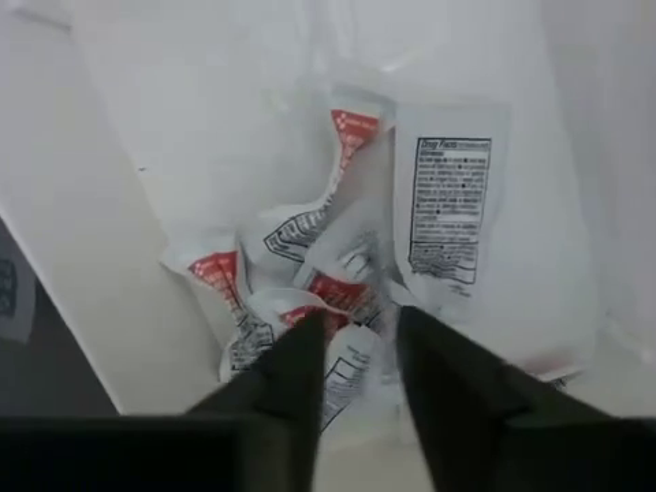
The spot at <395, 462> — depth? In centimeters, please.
15.7 cm
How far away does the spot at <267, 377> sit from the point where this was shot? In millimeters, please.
67 mm
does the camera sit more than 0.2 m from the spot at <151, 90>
no
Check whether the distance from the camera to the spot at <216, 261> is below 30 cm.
yes
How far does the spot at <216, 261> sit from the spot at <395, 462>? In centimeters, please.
9.6 cm
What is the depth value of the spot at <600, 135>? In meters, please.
0.123 m
